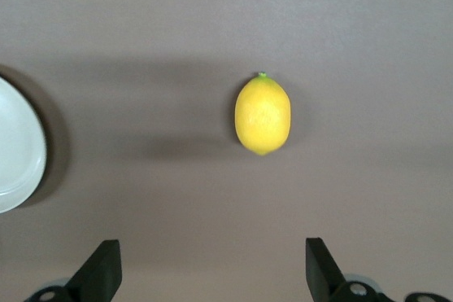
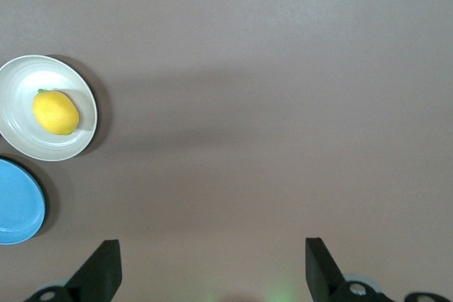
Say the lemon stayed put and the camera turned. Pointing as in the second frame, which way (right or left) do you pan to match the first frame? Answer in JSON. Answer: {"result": "left"}
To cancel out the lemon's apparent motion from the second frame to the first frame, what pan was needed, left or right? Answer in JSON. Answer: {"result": "right"}
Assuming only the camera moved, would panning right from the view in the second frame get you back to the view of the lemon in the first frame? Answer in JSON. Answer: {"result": "no"}
